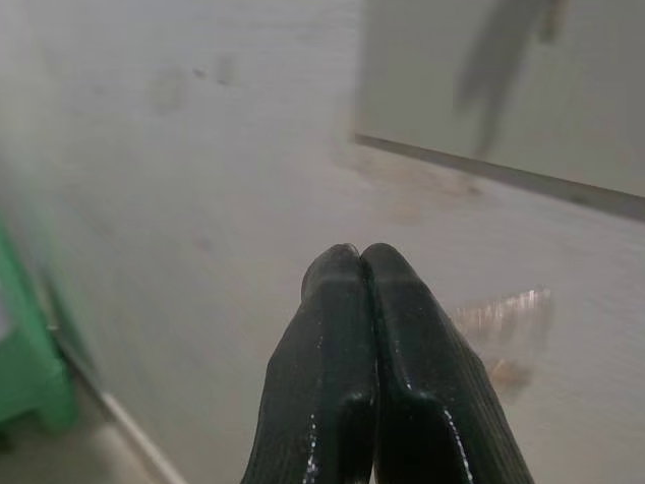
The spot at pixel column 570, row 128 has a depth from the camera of 19.2 centimeters.
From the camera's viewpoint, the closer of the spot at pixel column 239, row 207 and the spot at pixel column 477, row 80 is the spot at pixel column 477, row 80.
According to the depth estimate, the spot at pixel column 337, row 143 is 29.2 centimeters from the camera.
